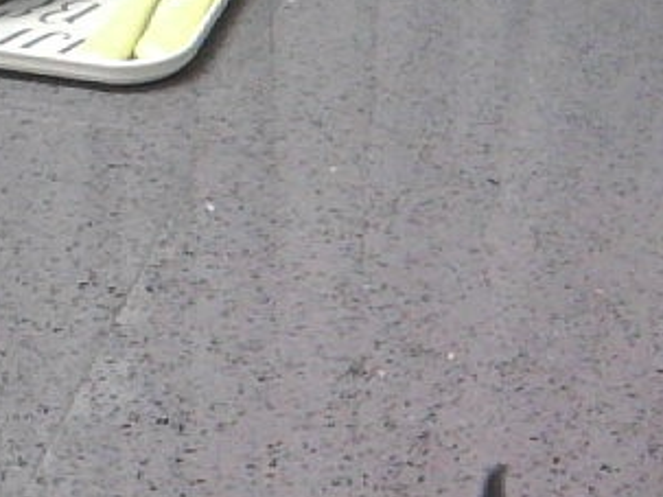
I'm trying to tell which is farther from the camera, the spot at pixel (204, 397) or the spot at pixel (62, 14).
spot at pixel (62, 14)
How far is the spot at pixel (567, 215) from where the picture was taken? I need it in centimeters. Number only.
43.5
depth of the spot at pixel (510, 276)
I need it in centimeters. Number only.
39.9
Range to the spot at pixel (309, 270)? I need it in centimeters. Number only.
39.8
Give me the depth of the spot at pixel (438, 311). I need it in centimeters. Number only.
38.1
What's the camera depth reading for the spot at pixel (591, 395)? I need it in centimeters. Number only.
34.8
